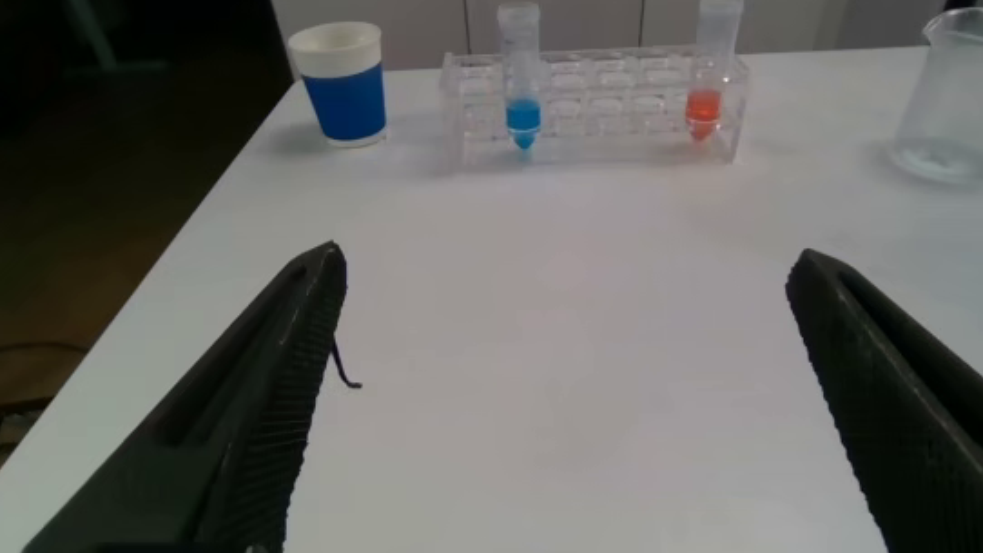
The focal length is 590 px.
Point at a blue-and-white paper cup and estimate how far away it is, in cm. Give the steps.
Location: (334, 49)
Edges: (333, 24), (341, 145)
Size in the image = sqrt((341 - 333)^2 + (145 - 24)^2) = 121 px
Real size ≈ 10.5 cm
Distance from the camera = focal length * real size / size in the image = 590 * 10.5 / 121 = 51.2 cm
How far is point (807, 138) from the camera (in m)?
0.507
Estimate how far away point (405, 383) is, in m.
0.323
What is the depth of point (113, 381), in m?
0.335
